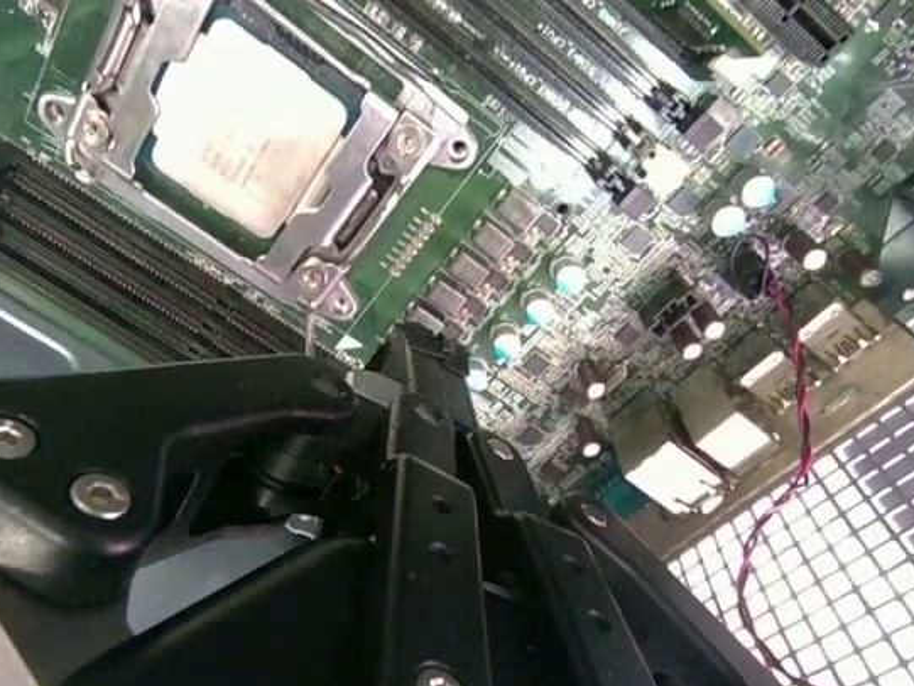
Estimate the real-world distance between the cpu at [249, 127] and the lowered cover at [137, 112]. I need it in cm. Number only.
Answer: 3.0
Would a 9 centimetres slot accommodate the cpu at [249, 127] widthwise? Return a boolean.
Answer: True
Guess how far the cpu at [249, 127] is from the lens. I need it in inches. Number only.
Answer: 6.7
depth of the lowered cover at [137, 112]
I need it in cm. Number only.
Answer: 17.1
